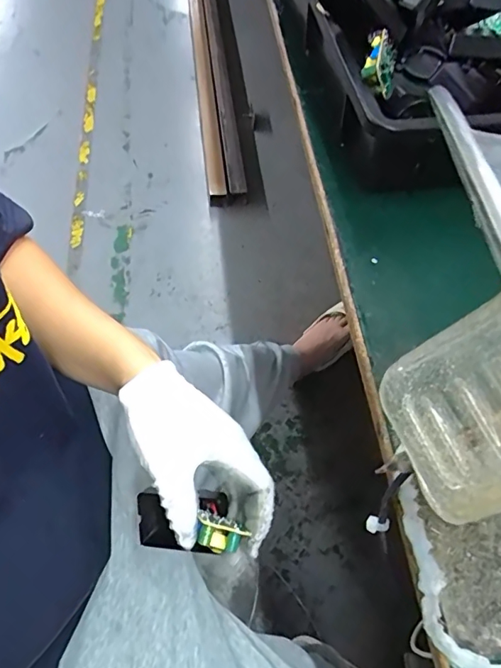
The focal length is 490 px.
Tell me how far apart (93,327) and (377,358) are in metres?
0.218

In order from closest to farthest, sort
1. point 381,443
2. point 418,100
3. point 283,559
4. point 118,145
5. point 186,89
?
1. point 381,443
2. point 418,100
3. point 283,559
4. point 118,145
5. point 186,89

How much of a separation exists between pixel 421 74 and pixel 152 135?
54.52 inches

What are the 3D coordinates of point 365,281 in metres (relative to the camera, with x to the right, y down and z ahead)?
(0.091, -0.041, 0.385)

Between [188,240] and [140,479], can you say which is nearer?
[140,479]

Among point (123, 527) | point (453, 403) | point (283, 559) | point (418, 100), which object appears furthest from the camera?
point (283, 559)

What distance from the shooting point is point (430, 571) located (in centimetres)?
27.1

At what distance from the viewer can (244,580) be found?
0.911 m

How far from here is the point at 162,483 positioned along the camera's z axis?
32.2 centimetres

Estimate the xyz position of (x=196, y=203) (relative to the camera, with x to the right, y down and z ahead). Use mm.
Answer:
(-154, -372, 1382)

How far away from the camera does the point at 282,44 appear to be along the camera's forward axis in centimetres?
56.2

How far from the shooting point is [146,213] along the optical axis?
4.451 feet

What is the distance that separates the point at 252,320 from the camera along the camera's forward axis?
4.134ft

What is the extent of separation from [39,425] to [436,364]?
0.295 m

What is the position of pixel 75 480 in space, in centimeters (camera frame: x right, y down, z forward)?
(-14.2, 11.9, 39.6)

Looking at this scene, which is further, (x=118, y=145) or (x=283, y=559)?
(x=118, y=145)

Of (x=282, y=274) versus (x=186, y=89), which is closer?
(x=282, y=274)

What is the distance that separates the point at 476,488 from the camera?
0.525 feet

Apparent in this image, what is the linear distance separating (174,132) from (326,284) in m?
0.822

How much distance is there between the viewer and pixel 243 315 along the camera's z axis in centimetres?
127.6

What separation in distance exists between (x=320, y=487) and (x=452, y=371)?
878 mm

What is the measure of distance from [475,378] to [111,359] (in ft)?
0.885

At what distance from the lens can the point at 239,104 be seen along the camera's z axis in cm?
160.7
